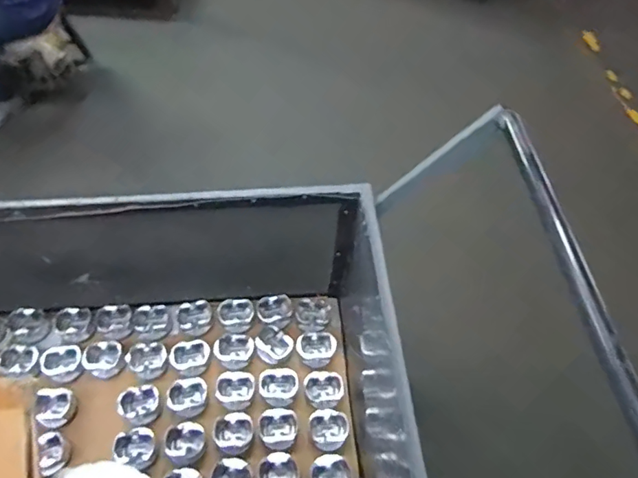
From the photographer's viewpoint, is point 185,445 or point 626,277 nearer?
point 185,445

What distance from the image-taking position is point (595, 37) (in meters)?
2.40

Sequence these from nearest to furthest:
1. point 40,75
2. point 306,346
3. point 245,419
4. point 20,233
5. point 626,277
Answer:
point 20,233 → point 245,419 → point 306,346 → point 40,75 → point 626,277

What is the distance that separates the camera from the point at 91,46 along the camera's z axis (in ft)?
7.69

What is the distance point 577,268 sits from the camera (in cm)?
69.3

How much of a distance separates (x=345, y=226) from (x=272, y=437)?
53.6 centimetres

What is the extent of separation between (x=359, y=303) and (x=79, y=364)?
754 millimetres

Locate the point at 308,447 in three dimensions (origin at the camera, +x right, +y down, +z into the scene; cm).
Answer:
(-2.8, 51.0, 117.4)

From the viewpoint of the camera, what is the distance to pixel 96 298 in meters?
1.30

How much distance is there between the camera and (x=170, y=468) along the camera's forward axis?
1121mm

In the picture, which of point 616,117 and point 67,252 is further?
point 616,117

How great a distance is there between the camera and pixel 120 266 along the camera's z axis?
1223 mm

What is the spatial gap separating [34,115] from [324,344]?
1707 millimetres

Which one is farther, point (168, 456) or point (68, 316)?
point (68, 316)

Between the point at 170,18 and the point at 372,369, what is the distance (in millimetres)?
2096

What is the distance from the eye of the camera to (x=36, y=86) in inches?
79.74

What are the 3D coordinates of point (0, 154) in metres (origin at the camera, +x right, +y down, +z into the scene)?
(-1.381, -0.364, 1.997)

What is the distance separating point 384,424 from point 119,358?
0.68 m

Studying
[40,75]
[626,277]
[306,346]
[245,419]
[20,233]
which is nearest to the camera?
[20,233]

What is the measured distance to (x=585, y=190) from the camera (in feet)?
8.03

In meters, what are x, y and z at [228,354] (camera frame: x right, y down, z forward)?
(-0.241, 0.306, 1.260)

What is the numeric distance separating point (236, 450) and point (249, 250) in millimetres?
493

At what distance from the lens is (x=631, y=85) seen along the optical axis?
227.3 centimetres
